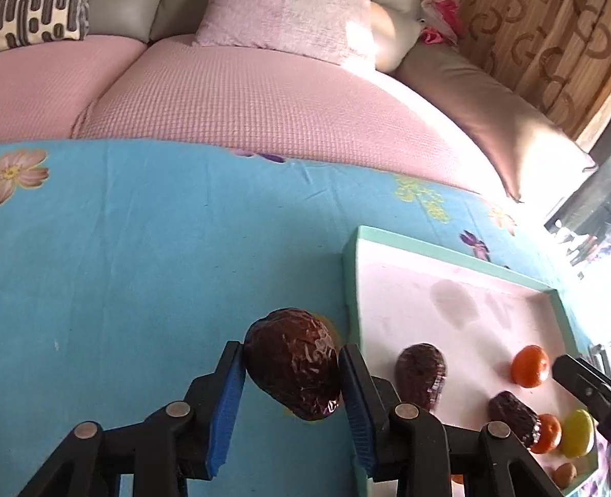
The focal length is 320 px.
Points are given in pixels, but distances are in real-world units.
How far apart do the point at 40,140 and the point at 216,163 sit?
0.198m

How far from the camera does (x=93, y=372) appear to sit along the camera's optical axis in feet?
0.437

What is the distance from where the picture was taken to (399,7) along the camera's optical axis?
0.756 meters

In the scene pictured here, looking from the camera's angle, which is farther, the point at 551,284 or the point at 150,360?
the point at 551,284

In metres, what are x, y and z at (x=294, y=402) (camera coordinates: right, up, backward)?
(-0.003, -0.053, -0.099)

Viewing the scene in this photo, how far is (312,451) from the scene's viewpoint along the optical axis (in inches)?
5.84

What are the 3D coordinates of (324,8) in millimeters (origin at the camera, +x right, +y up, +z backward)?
(48, 521, -538)

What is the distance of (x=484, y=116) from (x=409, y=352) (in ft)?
2.160

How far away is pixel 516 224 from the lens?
1.401 feet

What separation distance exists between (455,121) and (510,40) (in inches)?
24.40

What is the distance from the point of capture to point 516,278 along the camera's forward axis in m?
0.283

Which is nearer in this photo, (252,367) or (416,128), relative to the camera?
(252,367)

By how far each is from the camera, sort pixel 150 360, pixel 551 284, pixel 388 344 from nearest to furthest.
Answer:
pixel 150 360, pixel 388 344, pixel 551 284

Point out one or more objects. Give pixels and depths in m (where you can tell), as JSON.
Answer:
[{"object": "dark wrinkled avocado", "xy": [293, 375], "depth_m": 0.098}, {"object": "teal-rimmed white tray", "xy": [352, 264], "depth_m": 0.215}, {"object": "blue flowered cloth", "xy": [77, 264], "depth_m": 0.168}, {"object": "yellow-green fruit", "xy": [577, 435]}]

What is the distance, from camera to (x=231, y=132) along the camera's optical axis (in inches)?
13.38

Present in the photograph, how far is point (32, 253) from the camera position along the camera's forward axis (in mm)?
157

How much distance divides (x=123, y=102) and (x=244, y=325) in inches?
13.07

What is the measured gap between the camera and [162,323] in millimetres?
168
